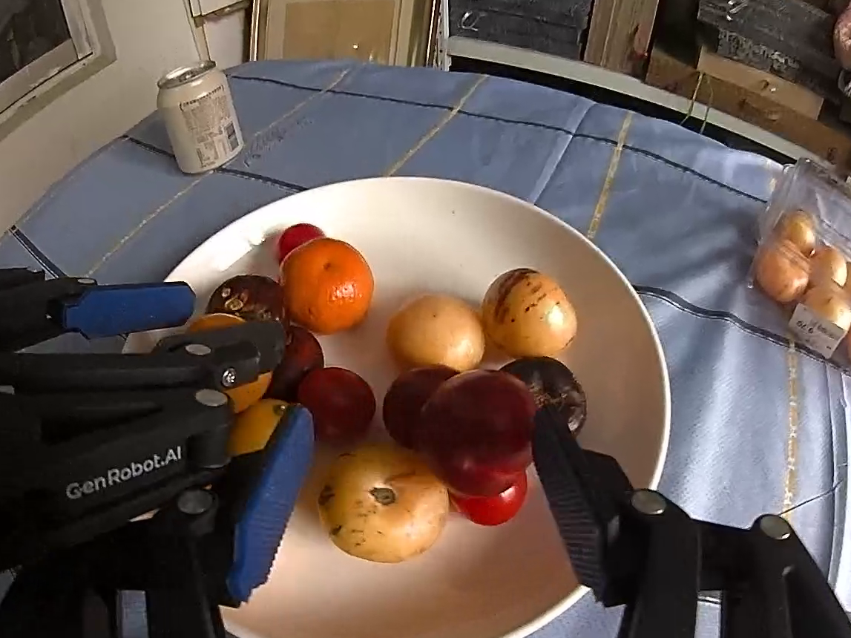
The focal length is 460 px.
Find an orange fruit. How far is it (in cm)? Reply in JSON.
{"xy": [326, 278], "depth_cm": 20.7}
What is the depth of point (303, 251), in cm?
21.4
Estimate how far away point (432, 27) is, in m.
1.060
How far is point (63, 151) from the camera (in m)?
0.916
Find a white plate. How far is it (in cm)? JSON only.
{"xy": [478, 590], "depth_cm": 13.9}
